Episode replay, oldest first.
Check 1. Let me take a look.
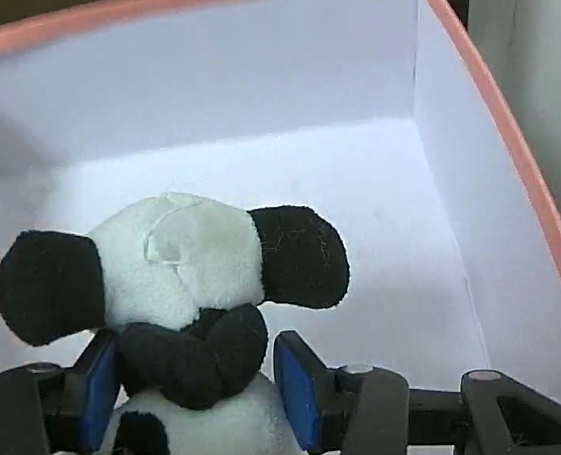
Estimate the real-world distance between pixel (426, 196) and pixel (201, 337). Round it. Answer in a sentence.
Going straight from pixel (426, 196) to pixel (201, 337) covers 0.21 m.
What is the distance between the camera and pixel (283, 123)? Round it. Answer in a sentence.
Pixel (283, 123) appears at a camera distance of 0.34 m.
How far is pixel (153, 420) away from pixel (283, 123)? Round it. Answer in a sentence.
The 3D distance between pixel (153, 420) and pixel (283, 123) comes to 0.26 m.
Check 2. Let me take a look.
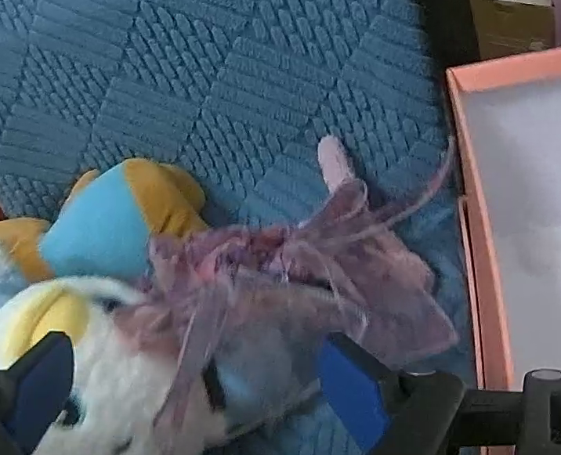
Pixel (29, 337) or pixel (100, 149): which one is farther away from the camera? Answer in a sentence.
In this photo, of pixel (29, 337) and pixel (100, 149), the more distant one is pixel (100, 149).
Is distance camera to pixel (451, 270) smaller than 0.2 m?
no
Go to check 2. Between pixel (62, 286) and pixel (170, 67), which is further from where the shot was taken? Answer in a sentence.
Comparing pixel (170, 67) with pixel (62, 286), the object at greater depth is pixel (170, 67).
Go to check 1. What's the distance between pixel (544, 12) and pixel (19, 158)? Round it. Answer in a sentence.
Pixel (19, 158) lies at a distance from pixel (544, 12) of about 0.38 m.
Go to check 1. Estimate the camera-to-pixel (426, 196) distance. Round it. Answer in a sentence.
Pixel (426, 196) lies at roughly 0.31 m from the camera.
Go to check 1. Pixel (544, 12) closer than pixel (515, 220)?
no
